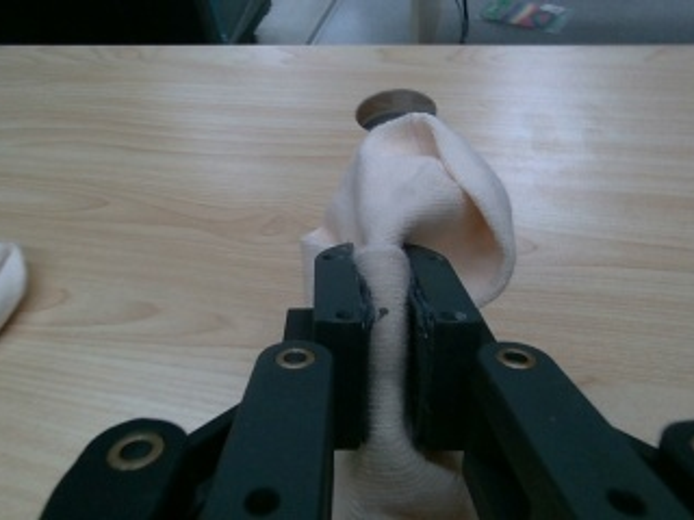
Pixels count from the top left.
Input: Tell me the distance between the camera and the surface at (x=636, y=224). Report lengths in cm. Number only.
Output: 21.5
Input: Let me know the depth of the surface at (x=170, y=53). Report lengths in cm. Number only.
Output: 38.3
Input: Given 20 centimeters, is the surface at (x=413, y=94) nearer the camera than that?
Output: No.
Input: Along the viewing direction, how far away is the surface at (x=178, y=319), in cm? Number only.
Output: 20.9
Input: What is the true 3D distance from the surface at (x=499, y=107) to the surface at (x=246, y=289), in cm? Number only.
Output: 18.6
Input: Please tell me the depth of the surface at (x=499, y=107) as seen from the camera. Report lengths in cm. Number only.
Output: 28.3
